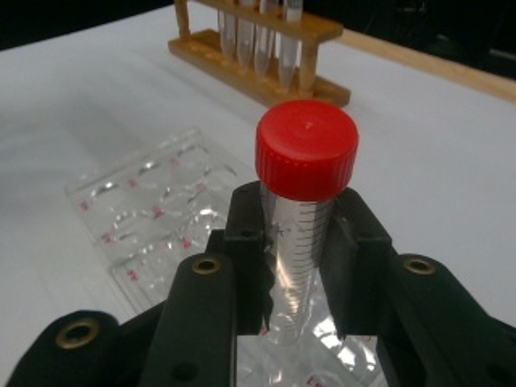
**Question:** What's the length of the vector from the red cap near (307, 136) to the wooden rack near (194, 45)? A rough figure will do. Tell me briefly.
**Answer:** Estimated: 42 centimetres.

**Question:** Looking at this photo, what's the depth of the wooden rack near (194, 45)? A rough figure will do. Tell me briefly.
**Answer:** I'd estimate 43 centimetres.

